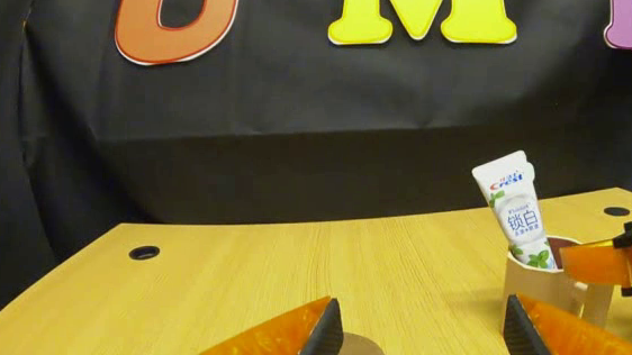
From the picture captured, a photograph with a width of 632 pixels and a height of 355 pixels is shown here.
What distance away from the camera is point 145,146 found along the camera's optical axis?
1.976 feet

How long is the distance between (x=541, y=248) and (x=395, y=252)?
0.248 metres

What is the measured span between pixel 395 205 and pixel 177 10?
0.569m

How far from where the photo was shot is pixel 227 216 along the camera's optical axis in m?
0.635

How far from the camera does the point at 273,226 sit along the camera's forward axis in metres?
0.615

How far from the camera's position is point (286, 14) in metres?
0.561

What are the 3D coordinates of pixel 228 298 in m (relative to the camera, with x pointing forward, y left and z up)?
(0.388, 0.108, -0.155)

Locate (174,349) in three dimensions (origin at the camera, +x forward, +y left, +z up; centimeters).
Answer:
(28.9, 14.8, -18.2)

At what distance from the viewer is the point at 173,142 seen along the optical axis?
0.601 metres

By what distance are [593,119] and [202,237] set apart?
0.779 meters

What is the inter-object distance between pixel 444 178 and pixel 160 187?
519 millimetres

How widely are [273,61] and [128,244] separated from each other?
423 mm

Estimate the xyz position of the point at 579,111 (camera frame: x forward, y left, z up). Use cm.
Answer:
(55.4, -50.8, 14.6)

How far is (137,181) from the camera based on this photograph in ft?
2.042

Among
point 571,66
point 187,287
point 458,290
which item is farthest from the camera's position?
point 571,66

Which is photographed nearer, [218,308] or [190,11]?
[218,308]

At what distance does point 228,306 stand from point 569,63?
28.77 inches

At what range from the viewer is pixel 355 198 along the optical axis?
0.620 m

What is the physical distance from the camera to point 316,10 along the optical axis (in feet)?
1.832

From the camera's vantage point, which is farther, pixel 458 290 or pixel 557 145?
pixel 557 145

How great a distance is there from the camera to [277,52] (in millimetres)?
573

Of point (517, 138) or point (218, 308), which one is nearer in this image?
point (218, 308)

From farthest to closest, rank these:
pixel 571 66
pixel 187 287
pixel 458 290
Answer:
pixel 571 66 → pixel 187 287 → pixel 458 290
